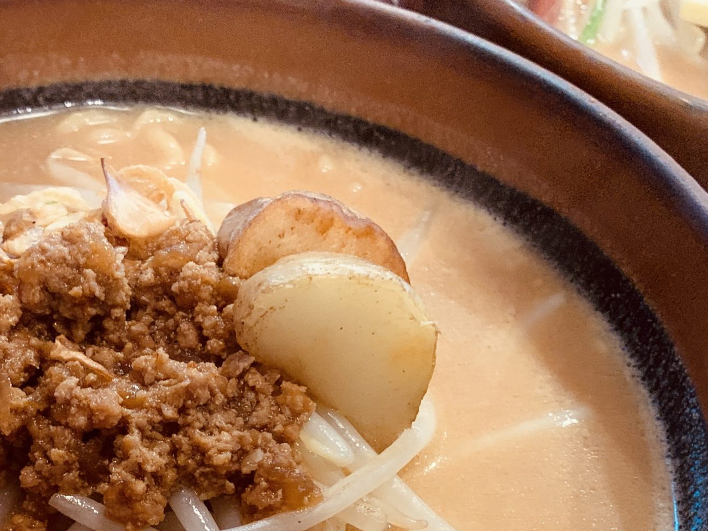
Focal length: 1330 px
Query: Can you estimate how long the sliced potato at (342, 337) is?
Result: 3.5cm
Query: Estimate the distance between the camera and the sliced potato at (342, 337).
Result: 22.5cm
Query: How far does the ground meat topping at (94, 378) lie from the point of view of this shot?
Result: 22.7cm
Query: Tell me the distance between the camera and the potato chunk at (301, 234).
Result: 23.4cm
